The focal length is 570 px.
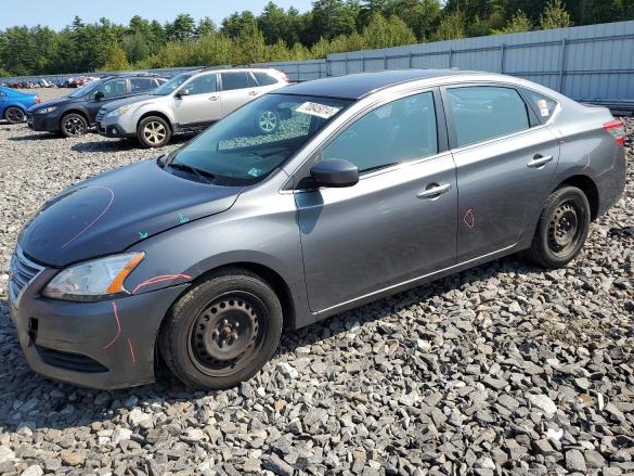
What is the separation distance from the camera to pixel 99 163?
11.3 meters

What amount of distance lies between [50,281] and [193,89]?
11130 millimetres

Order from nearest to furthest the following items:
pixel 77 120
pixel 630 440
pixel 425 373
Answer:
pixel 630 440, pixel 425 373, pixel 77 120

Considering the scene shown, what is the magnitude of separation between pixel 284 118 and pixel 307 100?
0.72 ft

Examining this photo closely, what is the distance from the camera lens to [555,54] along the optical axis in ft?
54.1

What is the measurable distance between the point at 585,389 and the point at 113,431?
267 centimetres

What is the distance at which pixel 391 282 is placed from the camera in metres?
3.89

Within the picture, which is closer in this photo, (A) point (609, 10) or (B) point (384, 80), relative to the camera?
(B) point (384, 80)

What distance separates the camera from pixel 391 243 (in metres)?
3.79

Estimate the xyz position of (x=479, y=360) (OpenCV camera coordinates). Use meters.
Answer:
(1.03, 0.78, 3.65)

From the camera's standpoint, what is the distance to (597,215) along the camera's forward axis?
502 centimetres

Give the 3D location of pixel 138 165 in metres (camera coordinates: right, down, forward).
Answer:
(-1.39, -0.56, 4.41)

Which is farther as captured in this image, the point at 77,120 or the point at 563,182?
the point at 77,120

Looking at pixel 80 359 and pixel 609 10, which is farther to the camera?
pixel 609 10

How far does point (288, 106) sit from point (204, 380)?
2.03 metres

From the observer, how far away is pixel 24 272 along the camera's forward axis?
3260 millimetres

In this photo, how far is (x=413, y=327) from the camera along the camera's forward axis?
13.3ft

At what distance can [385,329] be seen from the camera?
4040mm

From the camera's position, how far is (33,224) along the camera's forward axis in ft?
12.0

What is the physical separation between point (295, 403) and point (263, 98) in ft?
8.14

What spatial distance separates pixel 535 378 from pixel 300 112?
2299mm

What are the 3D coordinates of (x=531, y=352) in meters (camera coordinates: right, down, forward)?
(1.37, 0.74, 3.69)

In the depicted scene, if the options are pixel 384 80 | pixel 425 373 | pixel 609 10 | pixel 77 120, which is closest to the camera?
pixel 425 373
